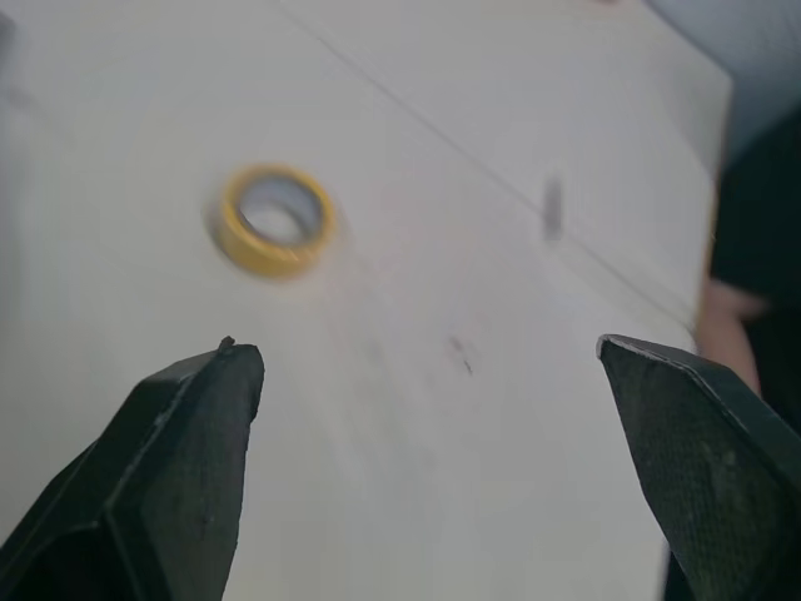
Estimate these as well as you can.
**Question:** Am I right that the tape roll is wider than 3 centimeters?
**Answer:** Yes

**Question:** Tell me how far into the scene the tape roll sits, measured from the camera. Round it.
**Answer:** 21 centimeters

